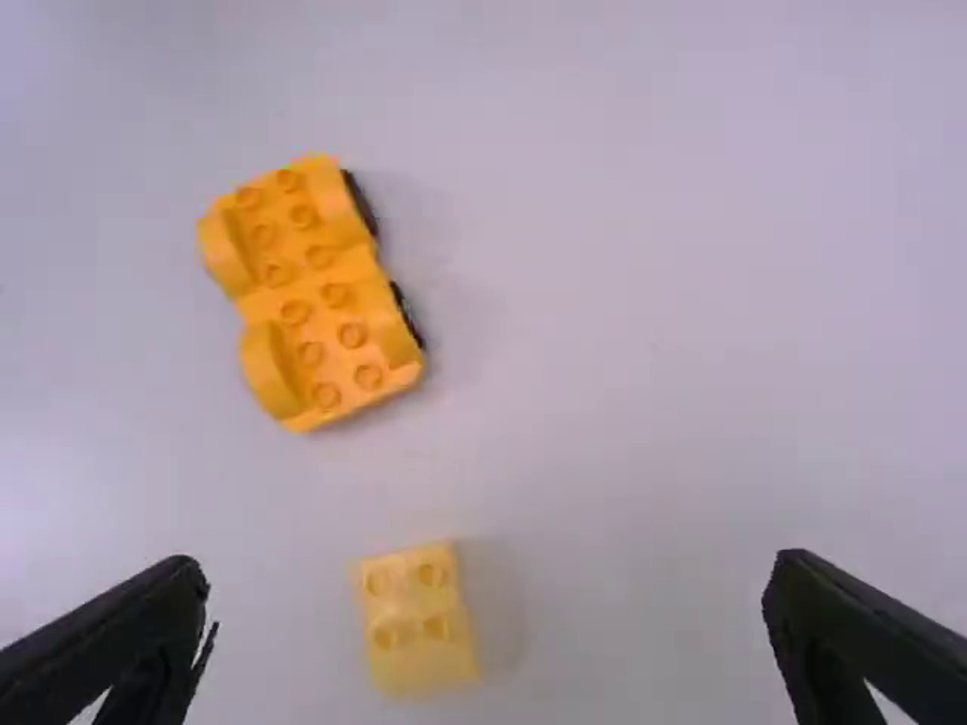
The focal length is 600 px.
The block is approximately 3.4 cm in width.
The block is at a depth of 18.8 cm.
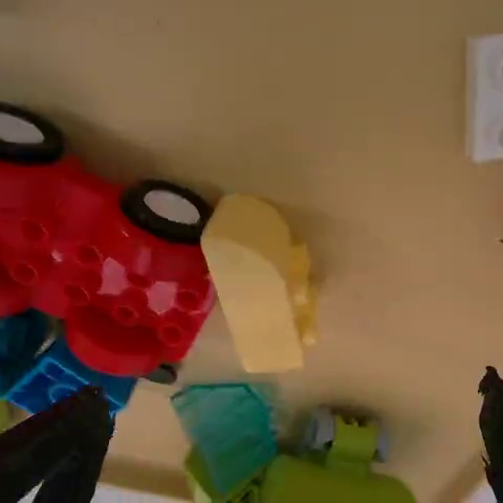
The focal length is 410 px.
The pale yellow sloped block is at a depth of 11.5 cm.
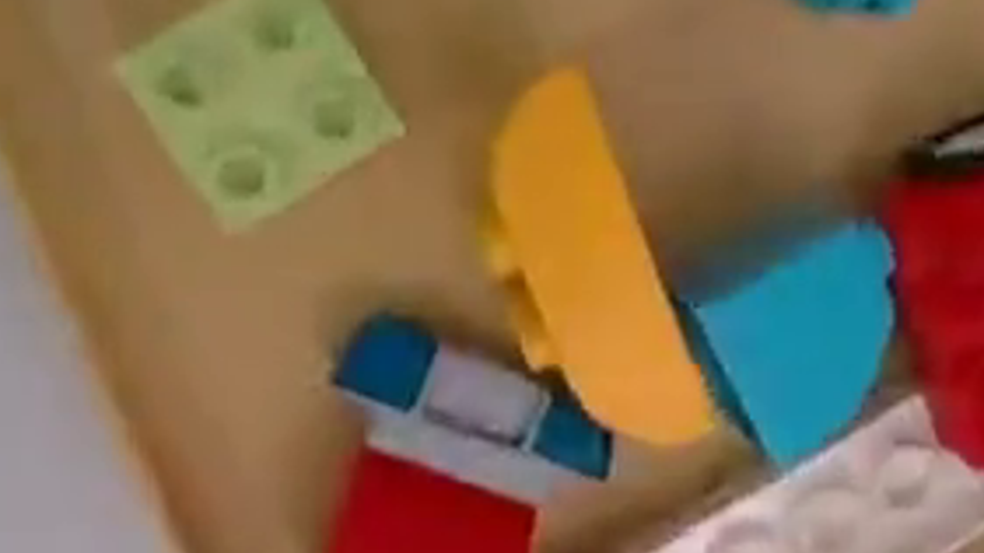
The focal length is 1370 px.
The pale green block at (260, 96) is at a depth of 21.1 cm.
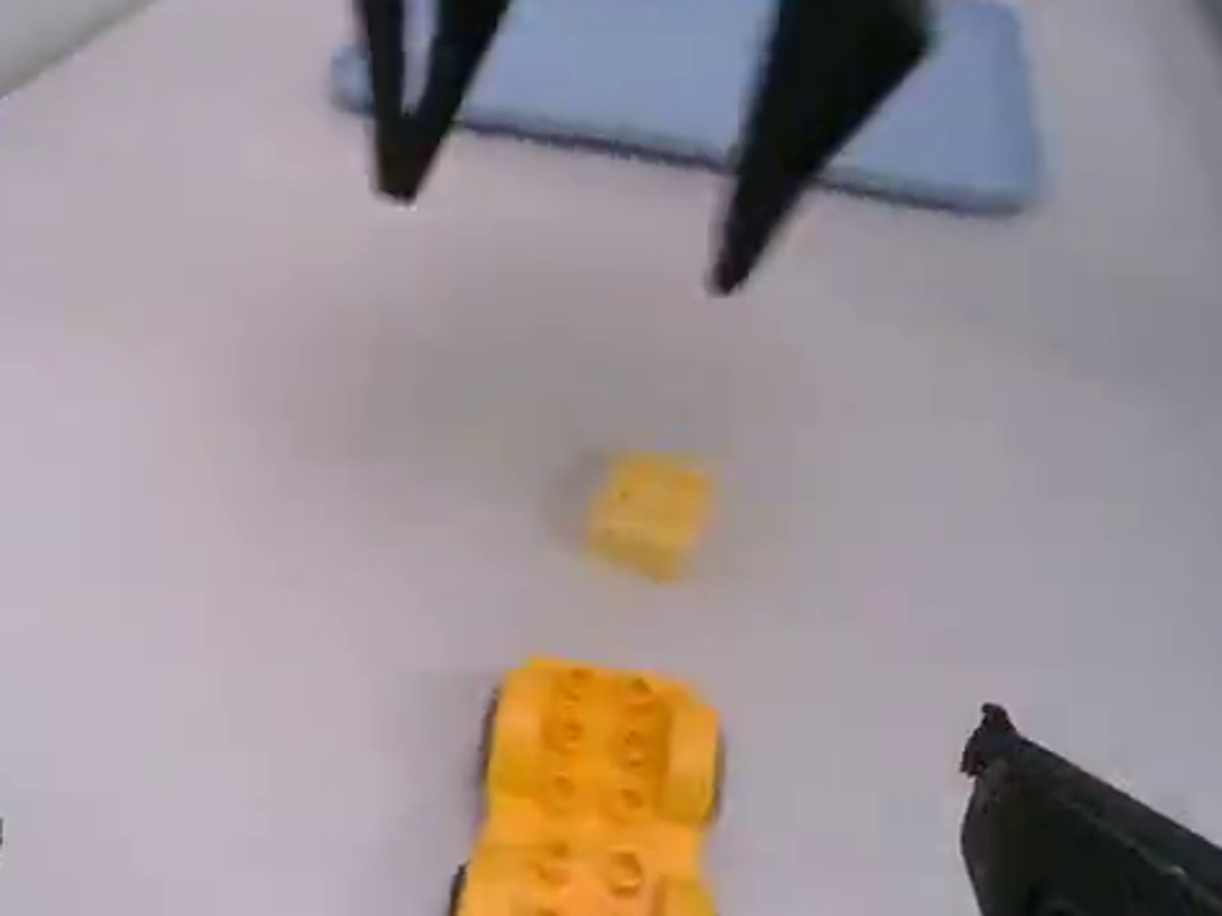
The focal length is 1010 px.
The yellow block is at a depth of 31.7 cm.
